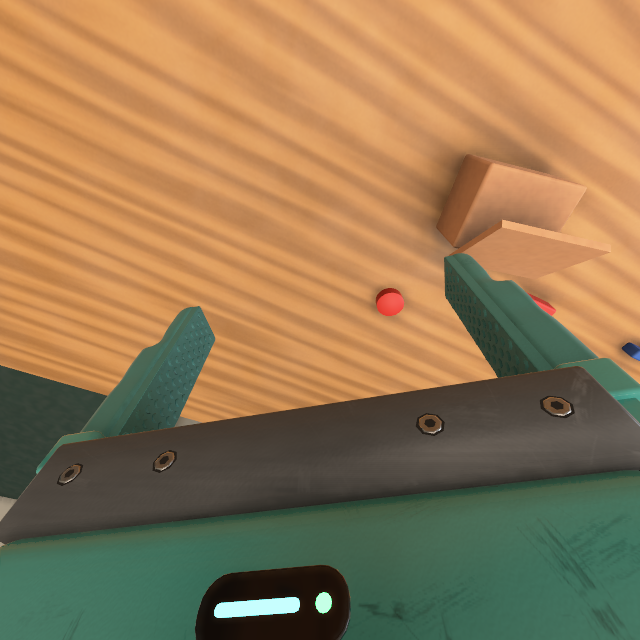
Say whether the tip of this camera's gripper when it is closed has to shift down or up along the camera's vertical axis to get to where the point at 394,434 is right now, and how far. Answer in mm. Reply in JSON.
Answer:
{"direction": "down", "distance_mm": 29}

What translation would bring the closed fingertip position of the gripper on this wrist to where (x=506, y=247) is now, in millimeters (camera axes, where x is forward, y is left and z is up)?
(27, -101, 30)

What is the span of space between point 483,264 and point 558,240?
1.78 inches

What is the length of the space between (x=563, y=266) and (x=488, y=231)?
59 millimetres

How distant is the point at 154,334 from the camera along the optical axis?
29.5 centimetres

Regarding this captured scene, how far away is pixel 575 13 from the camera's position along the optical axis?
17.5cm

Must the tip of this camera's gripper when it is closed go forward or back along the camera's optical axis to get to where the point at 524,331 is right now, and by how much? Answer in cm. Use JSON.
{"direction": "back", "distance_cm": 6.3}

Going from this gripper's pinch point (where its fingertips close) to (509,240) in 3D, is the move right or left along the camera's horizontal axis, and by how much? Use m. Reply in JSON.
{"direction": "right", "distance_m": 0.098}

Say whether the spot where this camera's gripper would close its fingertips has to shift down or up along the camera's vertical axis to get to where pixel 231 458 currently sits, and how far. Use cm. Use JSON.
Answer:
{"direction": "down", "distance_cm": 3.4}

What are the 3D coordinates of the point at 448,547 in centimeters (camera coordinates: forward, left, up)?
(4.1, -1.6, -2.8)

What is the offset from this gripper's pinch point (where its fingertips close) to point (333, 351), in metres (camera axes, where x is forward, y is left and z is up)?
(0.152, -0.012, -0.038)

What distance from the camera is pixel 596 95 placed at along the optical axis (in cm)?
19.5

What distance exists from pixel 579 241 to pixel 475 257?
49mm

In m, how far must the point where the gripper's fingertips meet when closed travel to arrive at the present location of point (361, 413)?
0.094

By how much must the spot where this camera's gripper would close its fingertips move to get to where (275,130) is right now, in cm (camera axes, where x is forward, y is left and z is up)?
(5.4, 2.8, 11.0)

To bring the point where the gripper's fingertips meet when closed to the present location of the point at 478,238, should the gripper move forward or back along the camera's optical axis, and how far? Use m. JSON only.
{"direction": "forward", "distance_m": 0.026}

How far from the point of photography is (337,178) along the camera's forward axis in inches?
8.73

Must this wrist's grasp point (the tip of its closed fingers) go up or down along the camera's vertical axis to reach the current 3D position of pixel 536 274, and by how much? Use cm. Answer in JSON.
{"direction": "up", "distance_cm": 2.0}

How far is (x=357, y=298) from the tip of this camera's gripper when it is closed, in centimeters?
12.5

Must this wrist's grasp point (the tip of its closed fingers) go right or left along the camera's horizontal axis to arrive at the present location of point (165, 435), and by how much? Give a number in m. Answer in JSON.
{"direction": "left", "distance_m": 0.033}
